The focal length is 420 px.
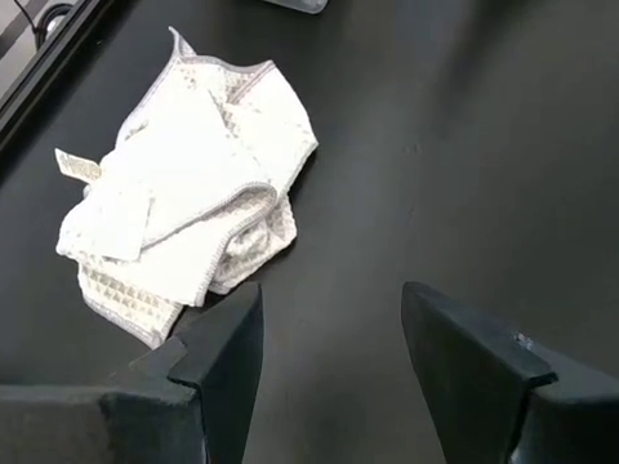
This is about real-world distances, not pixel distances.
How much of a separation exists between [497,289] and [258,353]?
0.24 metres

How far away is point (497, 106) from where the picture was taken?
34.6 centimetres

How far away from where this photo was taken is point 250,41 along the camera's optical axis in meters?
0.38

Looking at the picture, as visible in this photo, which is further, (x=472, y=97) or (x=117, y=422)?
(x=472, y=97)

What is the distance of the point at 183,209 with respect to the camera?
0.27 meters

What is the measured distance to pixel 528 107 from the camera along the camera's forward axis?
345mm

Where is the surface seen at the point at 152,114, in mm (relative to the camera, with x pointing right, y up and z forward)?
(-126, 95, 333)

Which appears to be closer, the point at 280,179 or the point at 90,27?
the point at 280,179

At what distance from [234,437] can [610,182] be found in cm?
35.2

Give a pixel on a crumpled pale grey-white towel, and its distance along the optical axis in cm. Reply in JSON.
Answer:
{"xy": [190, 181], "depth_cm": 27.5}

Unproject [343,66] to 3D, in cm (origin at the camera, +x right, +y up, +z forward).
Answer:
(2.9, 14.3, 36.4)

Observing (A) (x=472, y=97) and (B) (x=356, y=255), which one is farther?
(A) (x=472, y=97)

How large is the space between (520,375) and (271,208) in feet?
0.73

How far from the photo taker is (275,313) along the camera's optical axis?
0.946 feet

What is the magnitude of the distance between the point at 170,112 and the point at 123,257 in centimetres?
10.3

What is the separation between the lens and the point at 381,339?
28.1 centimetres

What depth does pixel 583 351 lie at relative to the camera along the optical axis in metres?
0.28

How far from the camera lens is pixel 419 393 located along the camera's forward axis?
0.27m
